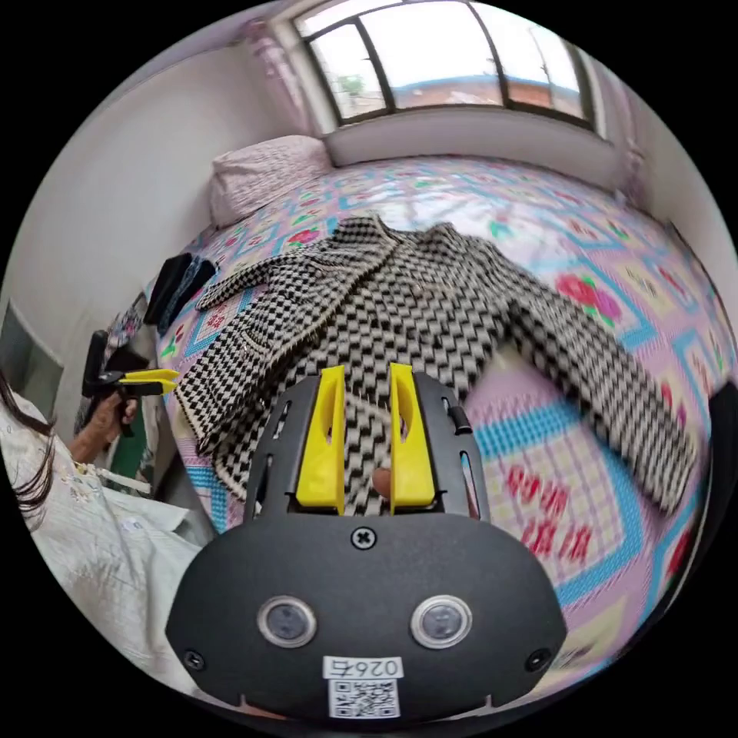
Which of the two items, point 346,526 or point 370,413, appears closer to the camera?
point 346,526

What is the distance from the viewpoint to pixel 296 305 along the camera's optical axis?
407 mm

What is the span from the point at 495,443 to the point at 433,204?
28.40 inches

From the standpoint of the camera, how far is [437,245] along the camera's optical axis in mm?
374

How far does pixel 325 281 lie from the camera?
16.36 inches

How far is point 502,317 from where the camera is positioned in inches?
9.87

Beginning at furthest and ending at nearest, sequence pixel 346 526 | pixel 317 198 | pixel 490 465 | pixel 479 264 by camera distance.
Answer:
pixel 317 198 > pixel 479 264 > pixel 490 465 > pixel 346 526

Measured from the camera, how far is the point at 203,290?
714mm

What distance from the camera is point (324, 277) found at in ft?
1.426

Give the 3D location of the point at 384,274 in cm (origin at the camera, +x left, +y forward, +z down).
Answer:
(-2.8, 37.8, -18.4)

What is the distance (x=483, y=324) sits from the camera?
262 mm

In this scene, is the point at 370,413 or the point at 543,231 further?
the point at 543,231

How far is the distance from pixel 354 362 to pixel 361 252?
281mm

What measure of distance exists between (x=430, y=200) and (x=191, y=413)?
2.954 feet

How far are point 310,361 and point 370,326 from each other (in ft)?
0.340

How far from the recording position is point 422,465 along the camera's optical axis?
6.9cm

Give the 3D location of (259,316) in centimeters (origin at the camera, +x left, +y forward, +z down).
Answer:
(23.4, 41.6, -12.3)

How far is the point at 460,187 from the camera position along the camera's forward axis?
1.999 feet

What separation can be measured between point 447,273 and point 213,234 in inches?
94.66

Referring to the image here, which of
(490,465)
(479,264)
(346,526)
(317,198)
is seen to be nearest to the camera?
(346,526)

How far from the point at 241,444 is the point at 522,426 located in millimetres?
380

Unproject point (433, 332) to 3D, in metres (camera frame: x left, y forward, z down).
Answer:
(-0.088, 0.286, -0.057)
